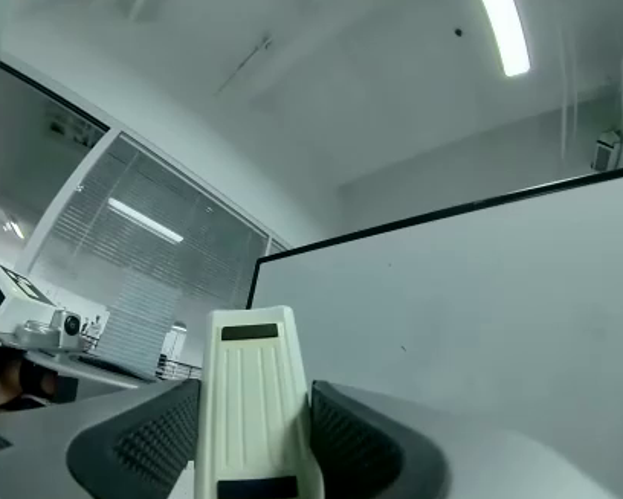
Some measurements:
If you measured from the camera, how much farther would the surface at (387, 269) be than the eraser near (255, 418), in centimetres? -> 39.7
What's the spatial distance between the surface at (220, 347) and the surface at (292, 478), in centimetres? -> 6.6
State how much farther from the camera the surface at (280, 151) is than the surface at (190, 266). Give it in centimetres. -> 103.9
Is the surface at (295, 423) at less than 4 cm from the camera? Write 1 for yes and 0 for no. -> 0
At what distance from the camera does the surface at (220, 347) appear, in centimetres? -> 9.7
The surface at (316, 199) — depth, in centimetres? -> 261.1
